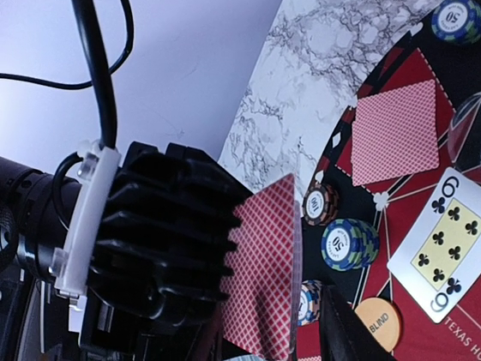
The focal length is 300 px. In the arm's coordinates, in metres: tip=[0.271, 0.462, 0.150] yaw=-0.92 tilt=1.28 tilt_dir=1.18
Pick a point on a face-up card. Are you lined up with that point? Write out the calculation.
Face-up card: pixel (464, 224)
Where the gripper would land, going straight down: (270, 303)
Gap right in the image ~ 0.019 m
Gap up in the image ~ 0.035 m
Image right, in the arm's axes = (cos(yaw), sin(yaw)) = (cos(-0.92), sin(-0.92)) = (0.606, -0.796)
Image up, in the arm's axes = (-sin(yaw), cos(yaw)) = (0.796, 0.606)
Move = gap right * image right + gap up * image up = 0.019 * (0.606, -0.796) + 0.035 * (0.796, 0.606) = (0.039, 0.006) m
Target = tip + move = (0.271, 0.462) + (0.039, 0.006) = (0.310, 0.468) m
Length of the move = sqrt(0.039**2 + 0.006**2) = 0.039 m
Lined up (within 0.02 m)? 0.039 >= 0.02, so no
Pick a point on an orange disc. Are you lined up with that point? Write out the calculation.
Orange disc: pixel (378, 314)
Where the gripper would land, going straight down: (270, 303)
Gap right in the image ~ -0.060 m (as if seen from straight overhead; perspective puts the point's pixel right of the landing spot)
Gap up in the image ~ -0.013 m
Image right, in the arm's axes = (cos(yaw), sin(yaw)) = (cos(-0.92), sin(-0.92)) = (0.606, -0.796)
Image up, in the arm's axes = (-sin(yaw), cos(yaw)) = (0.796, 0.606)
Move = gap right * image right + gap up * image up = -0.060 * (0.606, -0.796) + (-0.013) * (0.796, 0.606) = (-0.047, 0.040) m
Target = tip + move = (0.271, 0.462) + (-0.047, 0.040) = (0.224, 0.502) m
Length of the move = sqrt((-0.047)**2 + 0.040**2) = 0.062 m
Lined up (within 0.02 m)? 0.062 >= 0.02, so no
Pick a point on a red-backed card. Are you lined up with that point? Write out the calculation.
Red-backed card: pixel (395, 144)
Where the gripper would land, going straight down: (270, 303)
Gap right in the image ~ -0.020 m (as if seen from straight overhead; perspective puts the point's pixel right of the landing spot)
Gap up in the image ~ 0.116 m
Image right, in the arm's axes = (cos(yaw), sin(yaw)) = (cos(-0.92), sin(-0.92)) = (0.606, -0.796)
Image up, in the arm's axes = (-sin(yaw), cos(yaw)) = (0.796, 0.606)
Move = gap right * image right + gap up * image up = -0.020 * (0.606, -0.796) + 0.116 * (0.796, 0.606) = (0.080, 0.086) m
Target = tip + move = (0.271, 0.462) + (0.080, 0.086) = (0.351, 0.548) m
Length of the move = sqrt(0.080**2 + 0.086**2) = 0.117 m
Lined up (within 0.02 m)? 0.117 >= 0.02, so no
